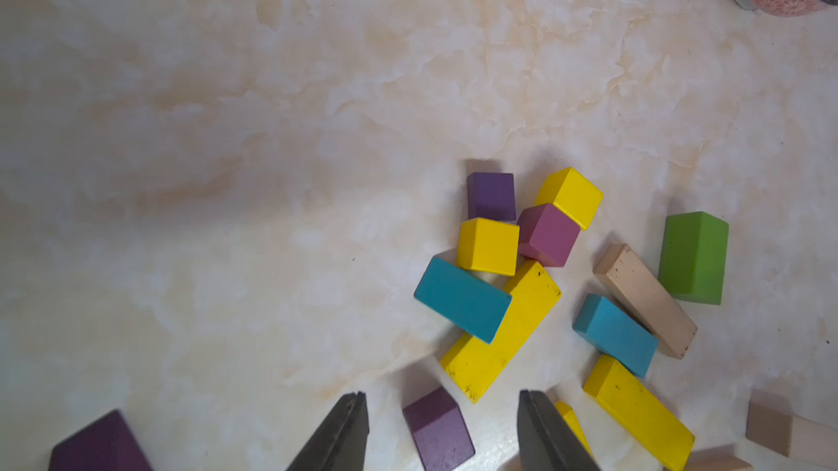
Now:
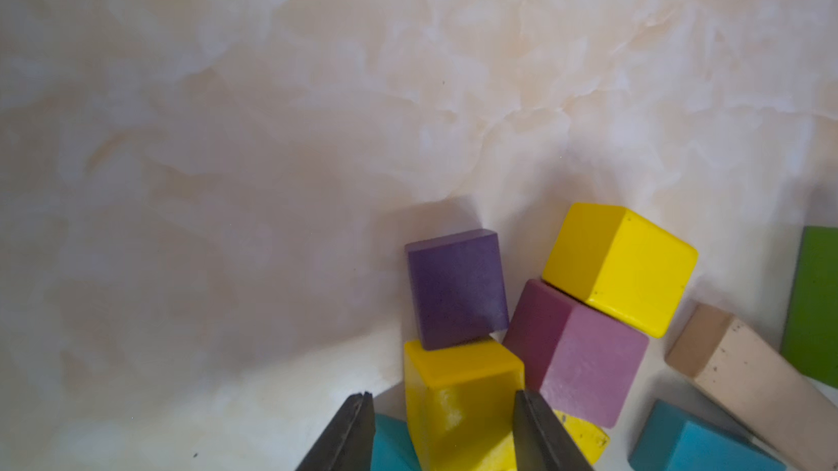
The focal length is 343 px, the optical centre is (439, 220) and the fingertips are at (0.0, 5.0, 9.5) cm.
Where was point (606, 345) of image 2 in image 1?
[560, 225]
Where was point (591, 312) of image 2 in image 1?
[553, 208]
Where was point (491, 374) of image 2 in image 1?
[504, 228]
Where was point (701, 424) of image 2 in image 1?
[610, 300]
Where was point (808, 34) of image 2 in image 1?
[663, 122]
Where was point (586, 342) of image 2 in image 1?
[549, 222]
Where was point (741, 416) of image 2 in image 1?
[632, 303]
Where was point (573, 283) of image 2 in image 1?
[546, 199]
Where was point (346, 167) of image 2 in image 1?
[445, 134]
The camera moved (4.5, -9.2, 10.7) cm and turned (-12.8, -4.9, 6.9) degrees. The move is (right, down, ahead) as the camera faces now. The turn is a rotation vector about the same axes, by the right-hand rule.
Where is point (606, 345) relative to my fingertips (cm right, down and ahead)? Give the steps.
Match in image 1: (560, 225)
Lens distortion: small
With the camera's turn undone = (560, 225) rotated by (12.8, 4.9, -6.9) degrees = (593, 129)
Shift in y = 129 - 345 = -216 px
Pixels from centre = 129 - 220 = -91 px
Depth = (focal length · move down - pixels from centre · move ahead) / shift = (343 · (-9.2) - (-91) · 10.7) / (-216) = (-3155.6 - (-973.7)) / (-216) = -2181.9 / (-216) = 10.1 cm
Right of the camera ≈ 4.9 cm
Down from the camera ≈ 3.5 cm
From the fingertips = (right, down, depth) - fingertips = (4.9, 3.5, 10.1) - (0.0, 5.0, 9.5) = (4.9, -1.5, 0.6) cm
Would the fingertips close on that exact spot? maybe
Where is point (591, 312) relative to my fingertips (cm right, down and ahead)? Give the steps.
Match in image 1: (553, 208)
Lens distortion: small
With the camera's turn undone = (553, 208) rotated by (12.8, 4.9, -6.9) degrees = (585, 111)
Shift in y = 111 - 312 = -201 px
Pixels from centre = 111 - 220 = -109 px
Depth = (focal length · move down - pixels from centre · move ahead) / shift = (343 · (-9.2) - (-109) · 10.7) / (-201) = (-3155.6 - (-1166.3)) / (-201) = -1989.3 / (-201) = 9.9 cm
Right of the camera ≈ 4.4 cm
Down from the camera ≈ 2.5 cm
From the fingertips = (right, down, depth) - fingertips = (4.4, 2.5, 9.9) - (0.0, 5.0, 9.5) = (4.4, -2.5, 0.4) cm
Would the fingertips close on that exact spot? no
